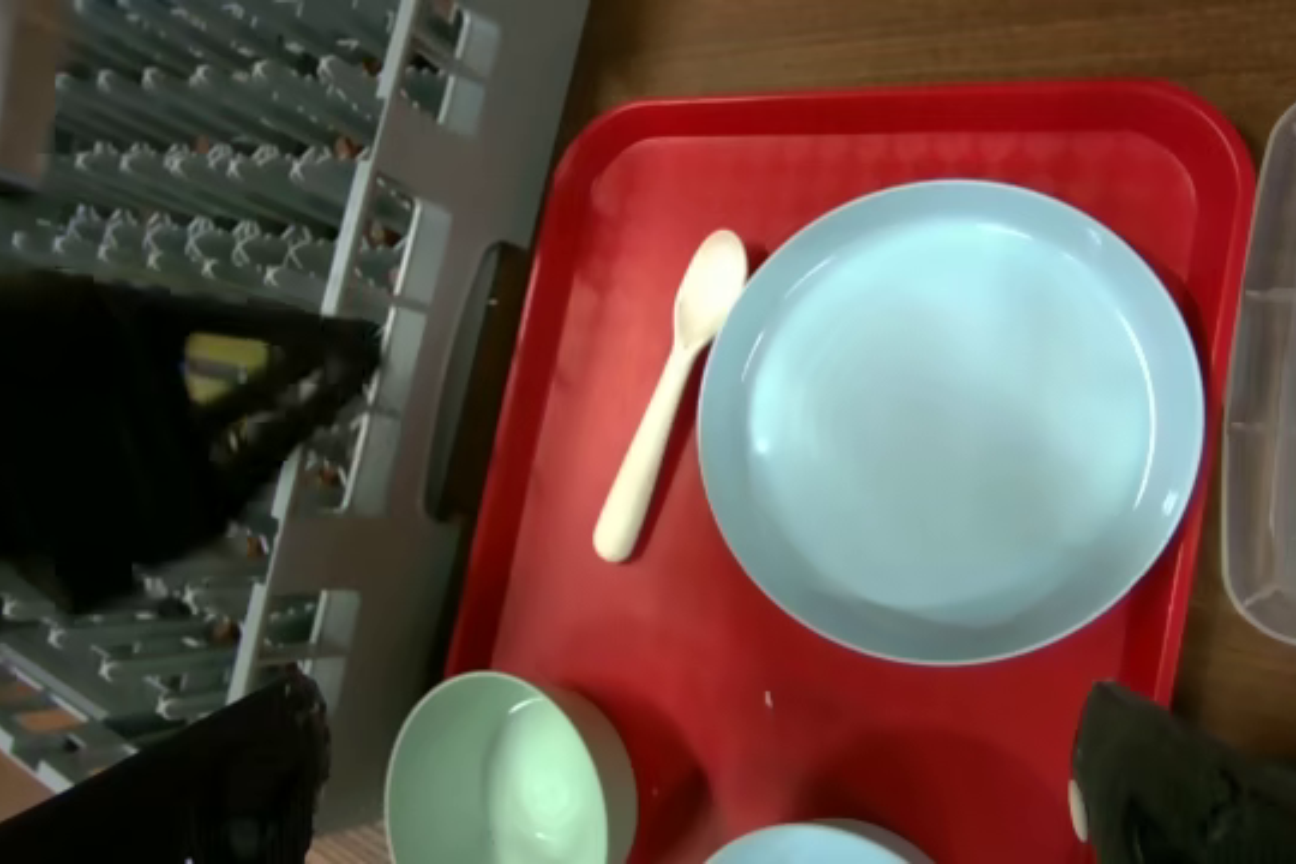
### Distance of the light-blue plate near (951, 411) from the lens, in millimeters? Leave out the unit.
307

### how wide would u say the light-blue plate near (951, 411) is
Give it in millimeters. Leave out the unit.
185

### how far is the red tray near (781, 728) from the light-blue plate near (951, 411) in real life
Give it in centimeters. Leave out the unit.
14.7

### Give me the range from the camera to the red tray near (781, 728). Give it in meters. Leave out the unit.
0.321

